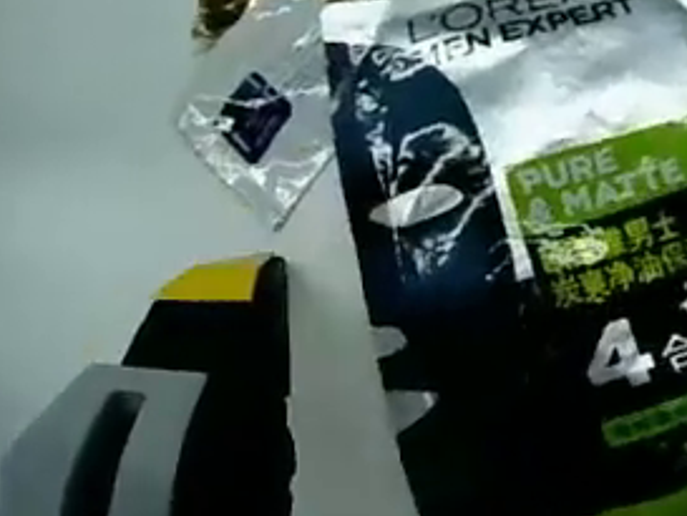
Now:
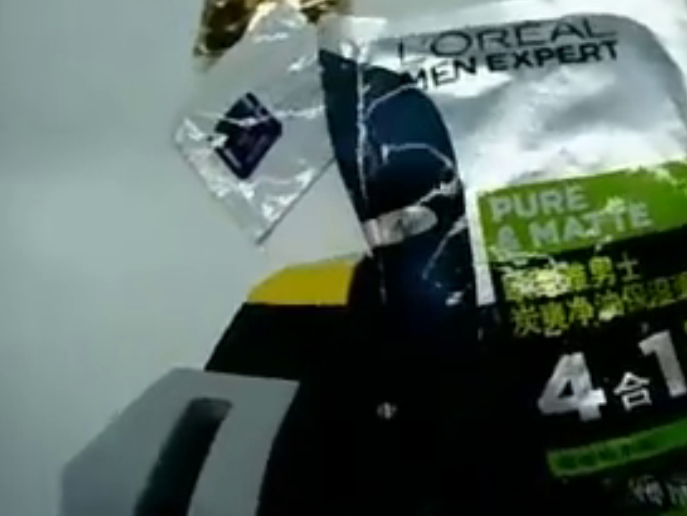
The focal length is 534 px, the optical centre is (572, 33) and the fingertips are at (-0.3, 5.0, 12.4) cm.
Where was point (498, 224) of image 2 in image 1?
[529, 196]
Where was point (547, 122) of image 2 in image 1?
[568, 86]
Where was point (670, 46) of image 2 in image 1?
out of view
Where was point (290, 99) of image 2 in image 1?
[299, 77]
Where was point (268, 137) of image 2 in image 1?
[277, 117]
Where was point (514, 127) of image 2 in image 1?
[535, 94]
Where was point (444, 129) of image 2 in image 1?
[463, 105]
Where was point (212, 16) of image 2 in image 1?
out of view
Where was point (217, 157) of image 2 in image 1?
[225, 142]
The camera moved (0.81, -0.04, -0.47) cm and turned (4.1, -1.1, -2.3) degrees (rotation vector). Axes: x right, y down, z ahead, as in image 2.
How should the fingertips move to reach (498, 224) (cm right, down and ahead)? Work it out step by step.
In image 1: (529, 196)
Lens distortion: small
With the camera's turn undone = (529, 196) rotated by (-4.1, 1.1, 2.3) degrees = (531, 237)
Parallax in x = 531 - 498 = 33 px
Pixels from centre = 531 - 572 = -41 px
Depth = (focal length * move right - pixels from centre * move ahead) / parallax = (534 * 0.81 - (-41) * (-0.47)) / 33 = (432.54 - 19.27) / 33 = 413.27 / 33 = 12.5 cm
Right of the camera ≈ -1.8 cm
Down from the camera ≈ 4.7 cm
Offset = (right, down, depth) - fingertips = (-1.8, 4.7, 12.5) - (-0.3, 5.0, 12.4) = (-1.5, -0.3, 0.1) cm
Between the fingers? yes
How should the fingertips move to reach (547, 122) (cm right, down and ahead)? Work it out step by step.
In image 1: (568, 86)
Lens distortion: small
With the camera's turn undone = (568, 86) rotated by (-4.1, 1.1, 2.3) degrees = (575, 125)
Parallax in x = 575 - 547 = 28 px
Pixels from centre = 575 - 572 = 3 px
Depth = (focal length * move right - pixels from centre * move ahead) / parallax = (534 * 0.81 - 3 * (-0.47)) / 28 = (432.54 - (-1.41)) / 28 = 433.95 / 28 = 15.5 cm
Right of the camera = (x - centre x) * depth / focal length = (547 - 572) * 15.5 / 534 = -0.7 cm
Down from the camera = (y - centre y) * depth / focal length = (122 - 33) * 15.5 / 534 = 2.6 cm
Offset = (right, down, depth) - fingertips = (-0.7, 2.6, 15.5) - (-0.3, 5.0, 12.4) = (-0.4, -2.4, 3.1) cm
Between the fingers? no
